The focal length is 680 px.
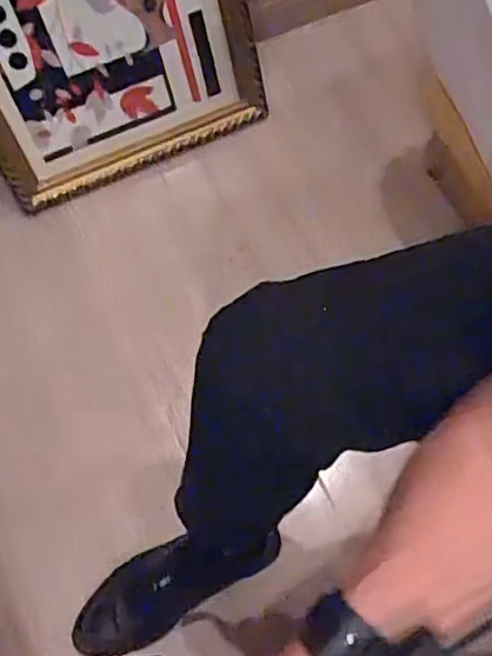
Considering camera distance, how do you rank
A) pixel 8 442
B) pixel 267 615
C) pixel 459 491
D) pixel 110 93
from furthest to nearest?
pixel 110 93 > pixel 8 442 > pixel 267 615 > pixel 459 491

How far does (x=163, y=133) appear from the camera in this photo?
115.5 cm

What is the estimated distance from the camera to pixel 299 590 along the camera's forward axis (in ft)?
2.814

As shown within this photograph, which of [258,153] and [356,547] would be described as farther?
[258,153]

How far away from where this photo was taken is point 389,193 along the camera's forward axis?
1.110 metres

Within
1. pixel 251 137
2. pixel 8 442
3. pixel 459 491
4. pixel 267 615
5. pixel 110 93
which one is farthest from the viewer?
pixel 251 137

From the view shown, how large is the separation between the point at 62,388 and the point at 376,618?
2.294 feet

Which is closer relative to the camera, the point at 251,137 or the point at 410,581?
the point at 410,581

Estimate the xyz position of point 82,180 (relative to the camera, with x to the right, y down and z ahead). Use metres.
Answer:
(-0.261, -0.237, 1.127)

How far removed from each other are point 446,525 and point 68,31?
0.877 meters

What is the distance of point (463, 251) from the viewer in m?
0.438

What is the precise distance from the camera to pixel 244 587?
34.02 inches

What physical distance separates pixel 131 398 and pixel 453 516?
2.226 ft

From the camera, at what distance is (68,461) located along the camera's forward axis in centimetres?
95.9

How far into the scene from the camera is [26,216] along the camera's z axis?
112.5cm

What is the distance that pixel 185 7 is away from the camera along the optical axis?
3.415 ft

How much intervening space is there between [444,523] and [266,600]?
556 mm

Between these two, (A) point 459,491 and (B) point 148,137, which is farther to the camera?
(B) point 148,137

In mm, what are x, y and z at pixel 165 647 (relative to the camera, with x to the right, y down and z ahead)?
(-99, 401, 839)

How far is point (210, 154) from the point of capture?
1.205 metres

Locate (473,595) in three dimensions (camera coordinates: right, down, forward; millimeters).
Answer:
(128, 149, 364)

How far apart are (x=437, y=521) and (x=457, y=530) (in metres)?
0.012

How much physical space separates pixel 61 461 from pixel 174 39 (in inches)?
25.83
